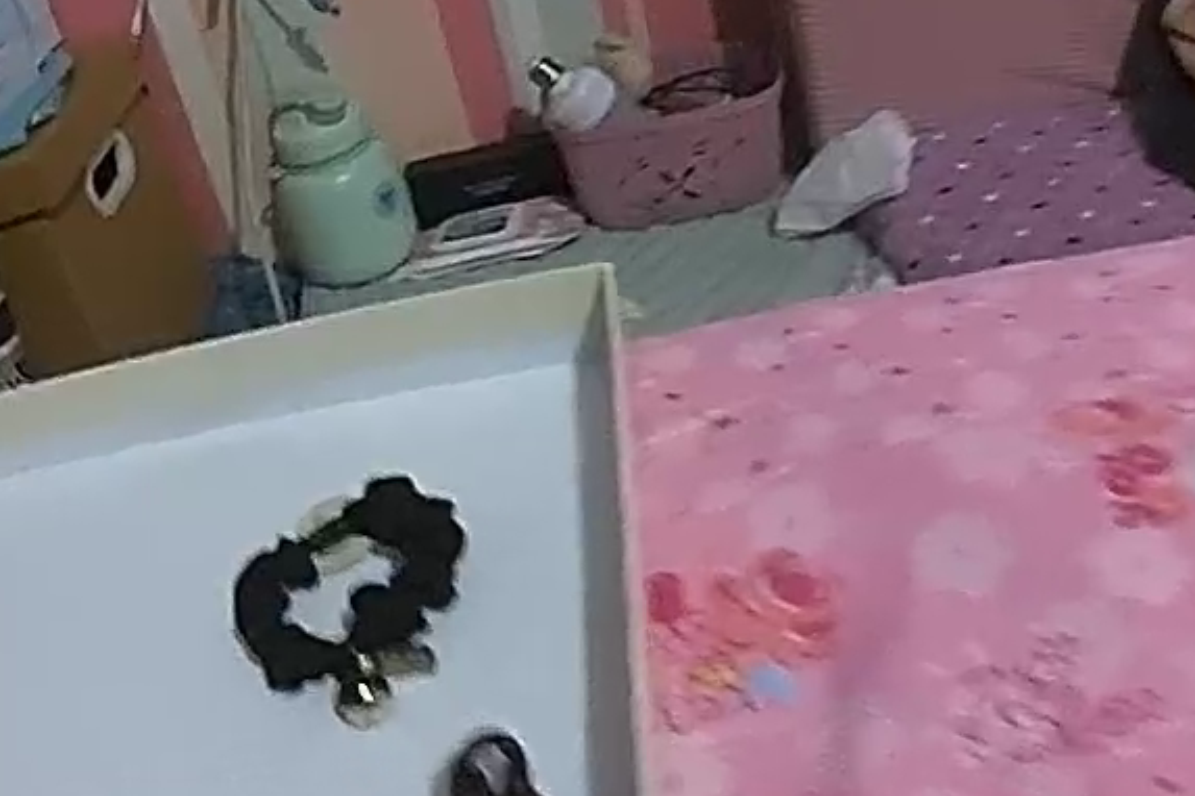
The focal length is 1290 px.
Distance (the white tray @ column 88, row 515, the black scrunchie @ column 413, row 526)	13.5 cm
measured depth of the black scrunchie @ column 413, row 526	33.7 cm
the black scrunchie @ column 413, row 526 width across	6.3 cm
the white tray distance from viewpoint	39.4 cm
